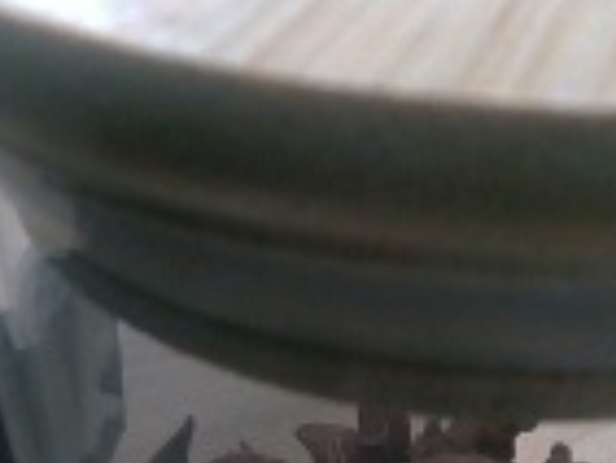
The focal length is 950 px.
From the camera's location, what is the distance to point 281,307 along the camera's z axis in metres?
0.049

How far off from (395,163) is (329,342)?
14mm

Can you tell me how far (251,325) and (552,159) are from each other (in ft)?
0.064

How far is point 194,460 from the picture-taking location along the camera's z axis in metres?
0.062

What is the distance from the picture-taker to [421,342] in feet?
0.159

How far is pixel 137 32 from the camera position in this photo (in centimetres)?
4.1

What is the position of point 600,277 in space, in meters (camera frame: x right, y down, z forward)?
(0.013, 0.002, 0.043)

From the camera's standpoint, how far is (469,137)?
0.039 metres

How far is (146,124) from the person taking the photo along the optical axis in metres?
0.041

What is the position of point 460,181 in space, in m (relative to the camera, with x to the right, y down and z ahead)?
(0.006, -0.002, 0.040)

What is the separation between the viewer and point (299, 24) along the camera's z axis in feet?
0.138

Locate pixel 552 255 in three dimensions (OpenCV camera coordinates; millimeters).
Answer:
(11, 1, 42)

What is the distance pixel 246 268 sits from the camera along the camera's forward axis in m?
0.048

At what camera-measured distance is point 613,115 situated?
3.8 cm
